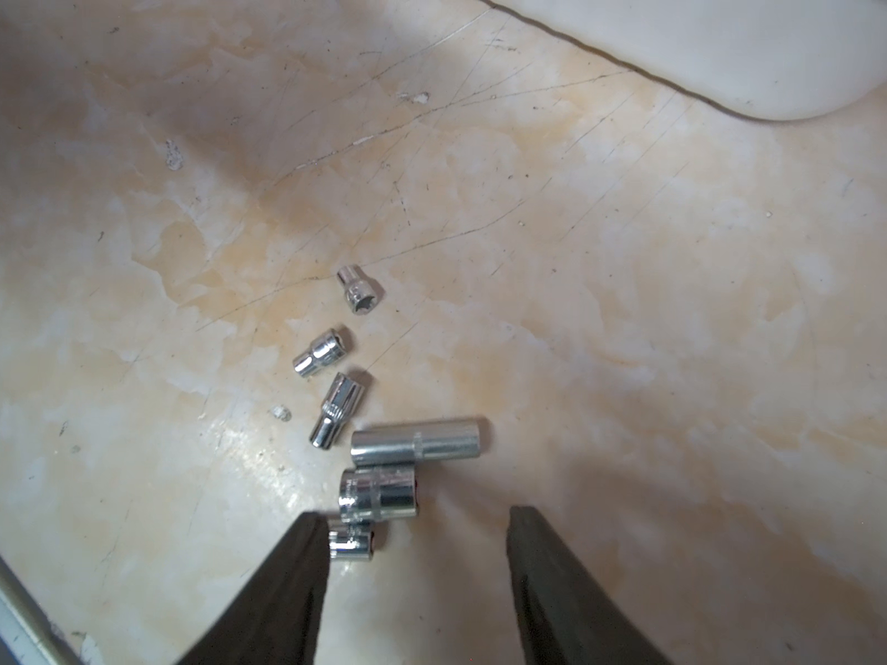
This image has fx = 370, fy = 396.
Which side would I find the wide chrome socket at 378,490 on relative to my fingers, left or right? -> left
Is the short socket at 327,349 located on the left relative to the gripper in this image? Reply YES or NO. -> YES.
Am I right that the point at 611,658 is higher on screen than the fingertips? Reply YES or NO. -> NO.
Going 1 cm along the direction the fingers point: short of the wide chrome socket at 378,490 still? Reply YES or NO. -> YES.
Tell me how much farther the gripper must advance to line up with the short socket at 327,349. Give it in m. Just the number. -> 0.061
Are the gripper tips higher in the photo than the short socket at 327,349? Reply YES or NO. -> NO.
